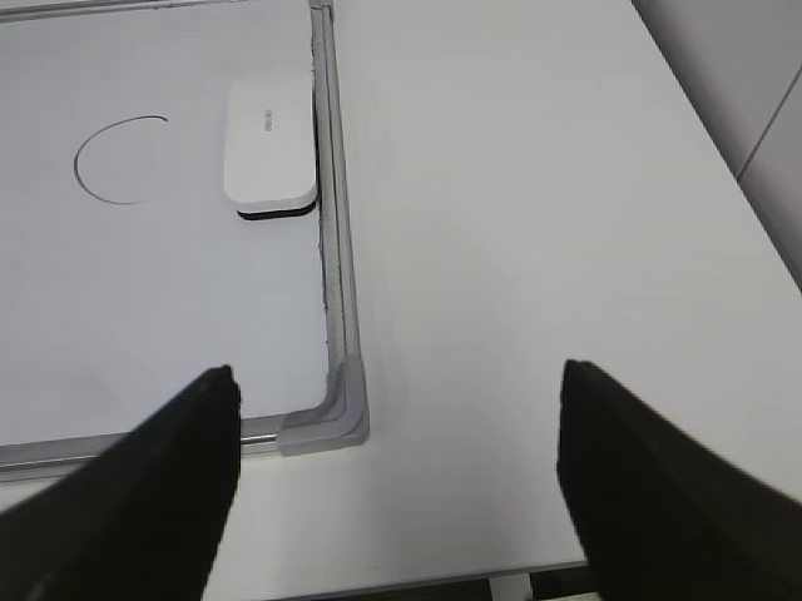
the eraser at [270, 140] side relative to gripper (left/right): left
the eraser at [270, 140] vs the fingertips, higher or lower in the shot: higher
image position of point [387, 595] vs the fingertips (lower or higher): lower
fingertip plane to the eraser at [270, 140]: 12.9 inches
